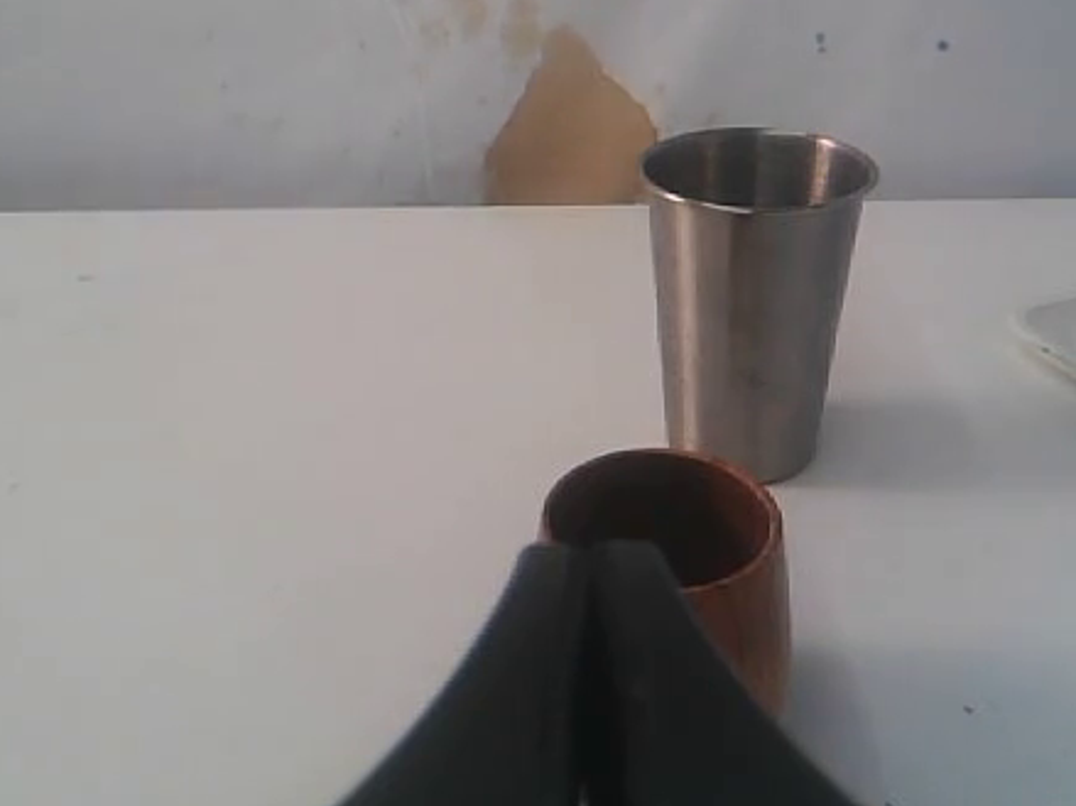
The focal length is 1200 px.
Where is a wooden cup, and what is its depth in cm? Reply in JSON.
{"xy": [738, 598], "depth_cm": 30.6}
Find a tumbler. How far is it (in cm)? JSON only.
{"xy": [753, 305], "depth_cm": 43.9}
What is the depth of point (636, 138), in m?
0.75
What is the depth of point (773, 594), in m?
0.32
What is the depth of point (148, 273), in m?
0.66
